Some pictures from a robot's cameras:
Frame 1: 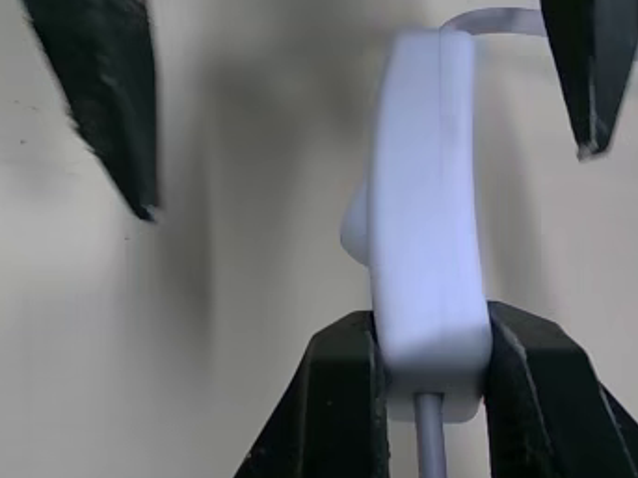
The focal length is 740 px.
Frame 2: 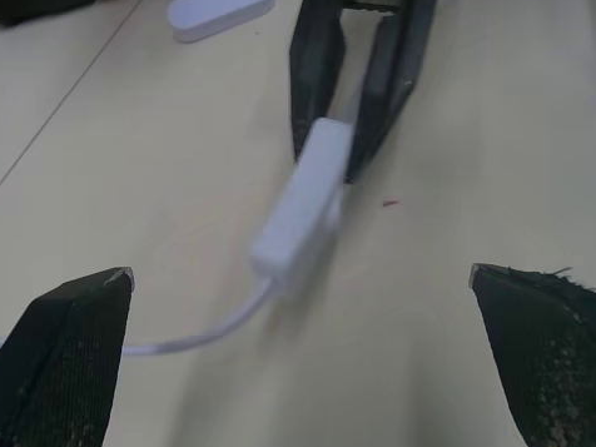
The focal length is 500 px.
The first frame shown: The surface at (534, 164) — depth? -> About 20.5cm.
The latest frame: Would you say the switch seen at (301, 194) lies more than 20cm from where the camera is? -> no
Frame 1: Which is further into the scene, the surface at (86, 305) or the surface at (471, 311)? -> Farther: the surface at (86, 305)
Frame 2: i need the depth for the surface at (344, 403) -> The depth is 16.6cm.
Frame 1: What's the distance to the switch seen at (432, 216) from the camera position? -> Approximately 9.1cm.
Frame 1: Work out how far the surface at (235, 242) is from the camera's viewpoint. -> About 17.7cm.
